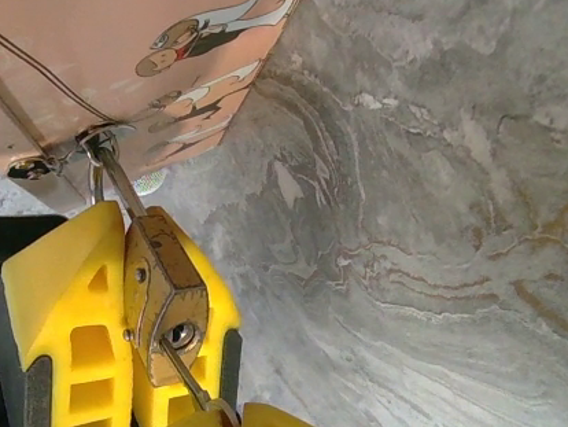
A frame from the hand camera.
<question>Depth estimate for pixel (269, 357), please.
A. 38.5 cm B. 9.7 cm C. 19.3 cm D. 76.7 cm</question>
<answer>A.</answer>
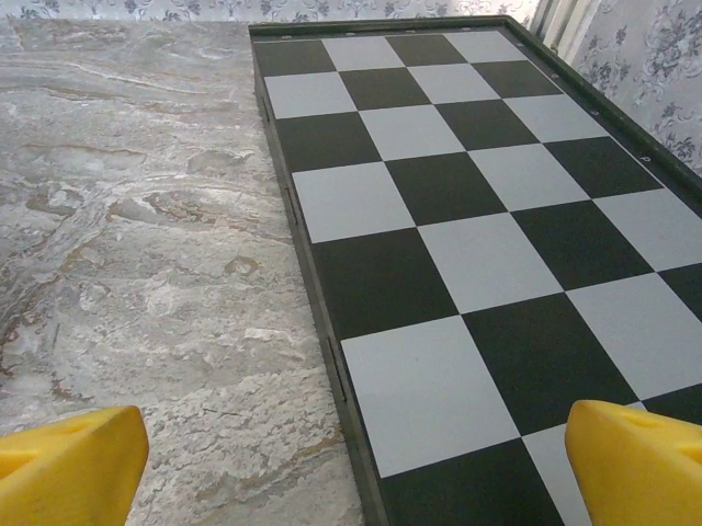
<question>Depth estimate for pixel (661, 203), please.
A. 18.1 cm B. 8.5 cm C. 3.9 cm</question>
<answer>A.</answer>
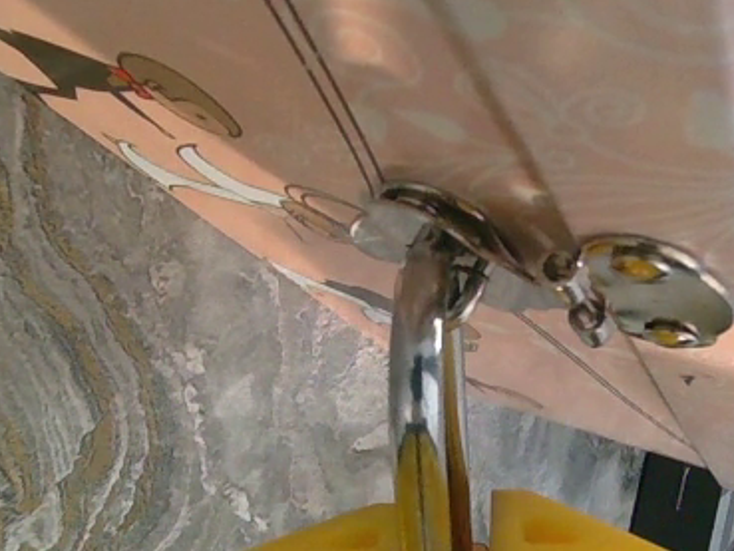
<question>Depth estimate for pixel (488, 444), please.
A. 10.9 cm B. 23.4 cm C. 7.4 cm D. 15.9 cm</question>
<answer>B.</answer>
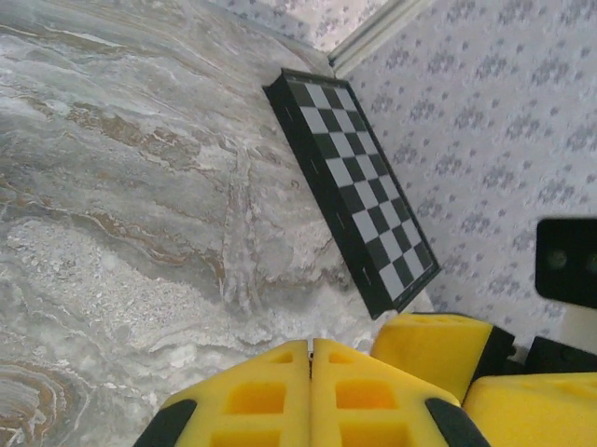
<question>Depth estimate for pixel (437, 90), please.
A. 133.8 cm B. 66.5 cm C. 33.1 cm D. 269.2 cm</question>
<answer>B.</answer>
